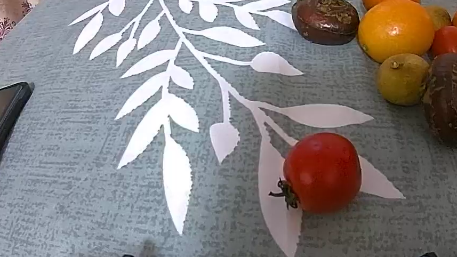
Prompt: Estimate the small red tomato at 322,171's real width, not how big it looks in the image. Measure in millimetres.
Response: 29mm

